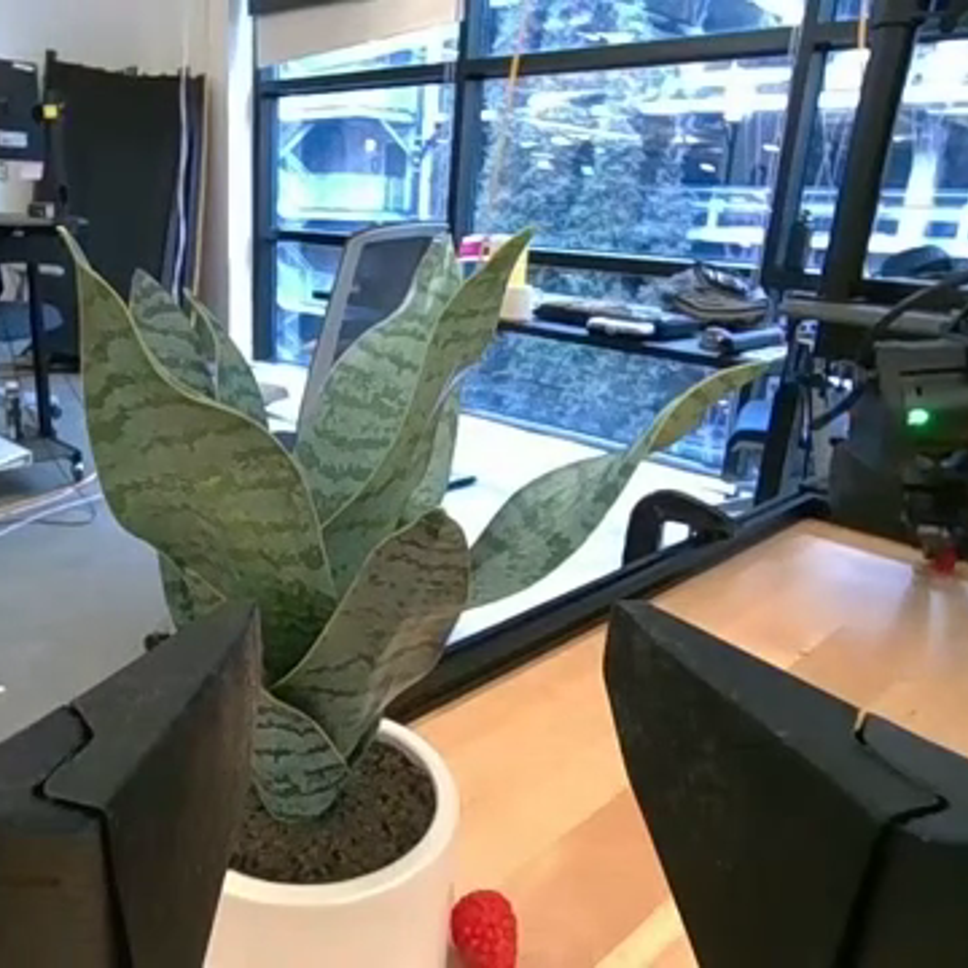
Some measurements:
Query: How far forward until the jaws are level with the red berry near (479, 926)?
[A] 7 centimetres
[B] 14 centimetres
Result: B
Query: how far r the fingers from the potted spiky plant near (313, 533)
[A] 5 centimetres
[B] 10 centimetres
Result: B
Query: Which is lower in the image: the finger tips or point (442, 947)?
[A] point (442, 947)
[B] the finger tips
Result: A
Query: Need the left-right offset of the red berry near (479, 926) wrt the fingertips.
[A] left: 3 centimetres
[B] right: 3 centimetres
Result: B
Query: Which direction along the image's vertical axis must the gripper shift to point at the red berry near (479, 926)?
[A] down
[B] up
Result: A
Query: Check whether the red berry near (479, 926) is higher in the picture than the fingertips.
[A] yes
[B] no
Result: B
